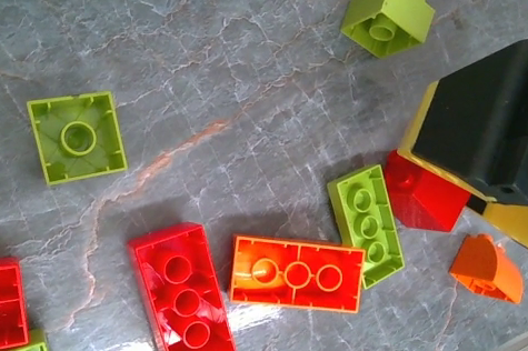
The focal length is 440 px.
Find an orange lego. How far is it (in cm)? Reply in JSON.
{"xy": [482, 266], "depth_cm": 27.4}
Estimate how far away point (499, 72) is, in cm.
16.9
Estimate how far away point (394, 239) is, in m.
0.252
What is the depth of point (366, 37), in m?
0.241
